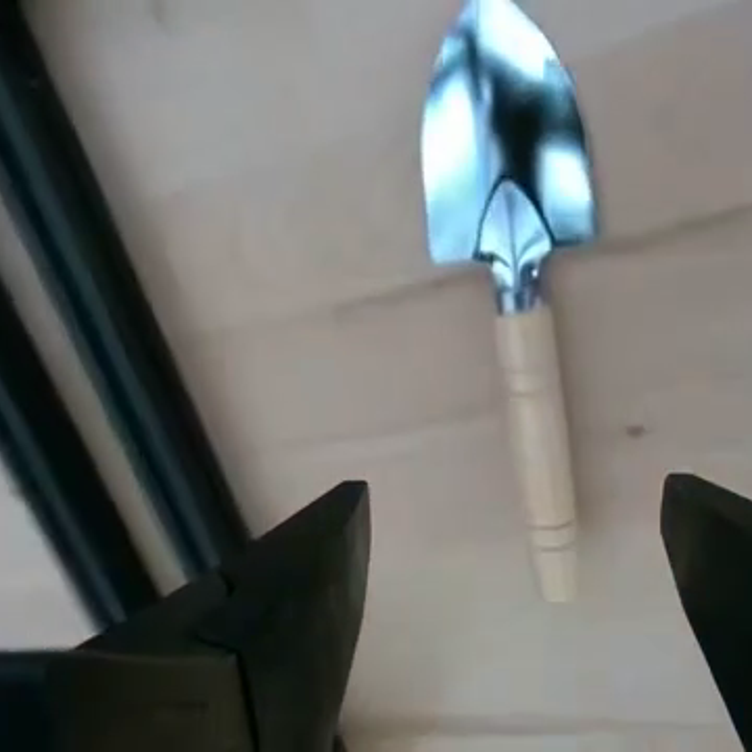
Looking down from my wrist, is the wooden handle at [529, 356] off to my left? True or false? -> False.
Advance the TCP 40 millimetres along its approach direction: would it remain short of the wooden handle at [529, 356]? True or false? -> True.
